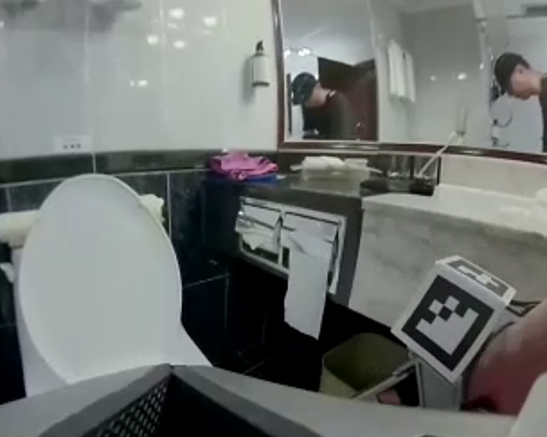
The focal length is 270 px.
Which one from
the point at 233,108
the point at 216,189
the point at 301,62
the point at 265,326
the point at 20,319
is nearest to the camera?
the point at 20,319

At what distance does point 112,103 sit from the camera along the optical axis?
622 millimetres

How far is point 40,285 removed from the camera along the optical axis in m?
0.38

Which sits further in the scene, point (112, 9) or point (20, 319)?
point (112, 9)

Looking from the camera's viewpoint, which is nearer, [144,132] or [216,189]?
[144,132]

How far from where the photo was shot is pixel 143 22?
25.20 inches

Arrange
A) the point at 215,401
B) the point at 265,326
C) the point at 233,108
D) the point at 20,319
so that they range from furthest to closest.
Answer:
1. the point at 265,326
2. the point at 233,108
3. the point at 20,319
4. the point at 215,401

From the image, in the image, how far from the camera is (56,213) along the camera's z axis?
414mm

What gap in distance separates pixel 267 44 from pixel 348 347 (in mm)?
1127

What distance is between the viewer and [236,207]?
781 mm

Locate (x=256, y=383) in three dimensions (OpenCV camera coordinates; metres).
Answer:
(-0.003, 0.059, 0.091)

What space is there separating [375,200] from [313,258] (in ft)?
0.58

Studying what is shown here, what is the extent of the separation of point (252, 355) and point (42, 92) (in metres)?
1.30

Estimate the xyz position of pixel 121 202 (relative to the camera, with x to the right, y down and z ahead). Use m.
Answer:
(-0.318, -0.038, 0.514)

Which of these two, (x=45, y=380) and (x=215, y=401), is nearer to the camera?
(x=215, y=401)

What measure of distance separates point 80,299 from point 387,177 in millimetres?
1047

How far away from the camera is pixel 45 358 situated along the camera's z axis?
1.209 feet

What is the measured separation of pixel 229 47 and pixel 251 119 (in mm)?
267

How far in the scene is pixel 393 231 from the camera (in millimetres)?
493

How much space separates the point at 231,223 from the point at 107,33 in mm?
665

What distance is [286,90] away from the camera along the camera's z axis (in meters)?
1.06

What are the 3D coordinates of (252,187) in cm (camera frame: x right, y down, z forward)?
(-5.2, -8.1, 72.6)

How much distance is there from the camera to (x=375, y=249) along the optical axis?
20.52 inches
